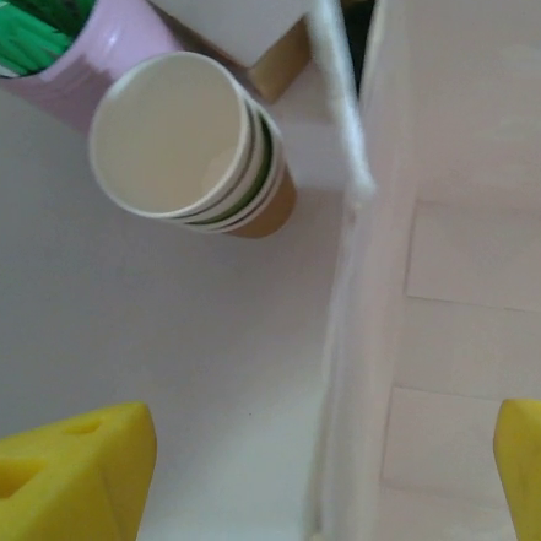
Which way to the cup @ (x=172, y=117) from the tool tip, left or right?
left
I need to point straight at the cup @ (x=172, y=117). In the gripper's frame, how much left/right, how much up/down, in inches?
left: 3.2 in and up: 0.9 in
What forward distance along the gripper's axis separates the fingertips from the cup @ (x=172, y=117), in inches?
~7.7 in
